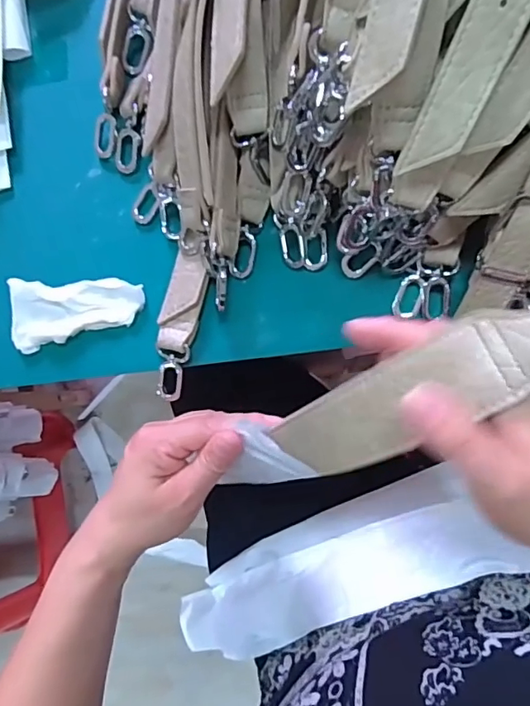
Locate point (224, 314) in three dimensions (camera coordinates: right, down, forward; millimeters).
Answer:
(-27, -26, 362)

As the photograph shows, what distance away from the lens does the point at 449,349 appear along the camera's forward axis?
22.4 cm

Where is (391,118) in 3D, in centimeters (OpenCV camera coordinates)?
(5.9, -10.9, 25.2)

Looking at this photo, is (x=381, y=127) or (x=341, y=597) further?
(x=341, y=597)

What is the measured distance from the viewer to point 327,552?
40.6cm

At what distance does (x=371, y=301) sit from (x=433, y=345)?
12.5 centimetres

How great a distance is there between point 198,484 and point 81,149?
0.253 metres

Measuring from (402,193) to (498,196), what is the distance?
0.056 metres

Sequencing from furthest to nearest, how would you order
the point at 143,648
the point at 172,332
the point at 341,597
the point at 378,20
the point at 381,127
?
the point at 143,648 > the point at 341,597 > the point at 172,332 > the point at 381,127 > the point at 378,20

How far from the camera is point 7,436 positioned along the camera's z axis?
0.787 m

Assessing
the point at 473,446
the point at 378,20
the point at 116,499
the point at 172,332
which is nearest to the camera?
the point at 473,446

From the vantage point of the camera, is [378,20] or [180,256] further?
[180,256]

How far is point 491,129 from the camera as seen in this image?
0.814 ft

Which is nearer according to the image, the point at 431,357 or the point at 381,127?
the point at 431,357

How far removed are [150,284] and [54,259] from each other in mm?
79

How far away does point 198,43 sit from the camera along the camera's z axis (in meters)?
0.298

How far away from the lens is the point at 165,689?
3.422 feet

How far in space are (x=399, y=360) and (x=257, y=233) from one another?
0.163 m

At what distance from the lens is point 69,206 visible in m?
0.390

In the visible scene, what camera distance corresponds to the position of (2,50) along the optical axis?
385 mm

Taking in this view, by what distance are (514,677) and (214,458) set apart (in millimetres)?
177

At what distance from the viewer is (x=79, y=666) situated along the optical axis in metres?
0.317

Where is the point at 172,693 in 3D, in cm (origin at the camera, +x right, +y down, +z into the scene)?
(-18.4, 67.6, 104.2)
